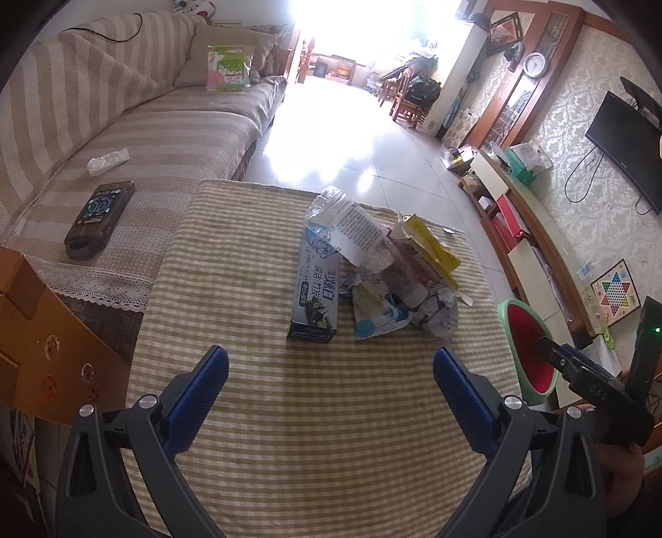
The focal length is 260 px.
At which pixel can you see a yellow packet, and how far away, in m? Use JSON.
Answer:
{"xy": [430, 248], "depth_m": 0.304}

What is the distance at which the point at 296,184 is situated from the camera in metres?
1.19

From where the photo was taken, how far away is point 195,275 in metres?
0.28

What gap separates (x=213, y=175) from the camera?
50.2cm

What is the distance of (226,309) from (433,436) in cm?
28.2

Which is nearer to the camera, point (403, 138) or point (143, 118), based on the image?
point (143, 118)

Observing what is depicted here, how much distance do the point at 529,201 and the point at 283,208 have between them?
62.52 inches

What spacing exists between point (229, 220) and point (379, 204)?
108.0cm

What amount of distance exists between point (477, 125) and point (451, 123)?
54.5cm

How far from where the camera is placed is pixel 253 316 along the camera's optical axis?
270 millimetres

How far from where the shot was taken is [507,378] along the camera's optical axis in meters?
0.32

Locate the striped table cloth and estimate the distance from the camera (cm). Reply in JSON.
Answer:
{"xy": [323, 418], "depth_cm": 22.7}

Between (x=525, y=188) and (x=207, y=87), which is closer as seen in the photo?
(x=207, y=87)

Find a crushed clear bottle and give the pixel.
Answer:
(352,232)

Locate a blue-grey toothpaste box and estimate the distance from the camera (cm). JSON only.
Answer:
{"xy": [317, 290], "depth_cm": 27.0}

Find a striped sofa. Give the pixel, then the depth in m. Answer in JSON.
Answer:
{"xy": [137, 137], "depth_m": 0.512}

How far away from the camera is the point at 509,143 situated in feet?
5.08

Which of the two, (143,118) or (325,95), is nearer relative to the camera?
(143,118)

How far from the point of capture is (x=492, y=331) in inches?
14.29

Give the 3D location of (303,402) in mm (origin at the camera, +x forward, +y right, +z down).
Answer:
(232, -28, 123)

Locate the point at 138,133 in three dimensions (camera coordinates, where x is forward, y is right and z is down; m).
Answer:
(0.523, -0.605, -0.454)

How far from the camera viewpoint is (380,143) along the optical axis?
187.3 centimetres

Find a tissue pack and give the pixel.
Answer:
(108, 159)
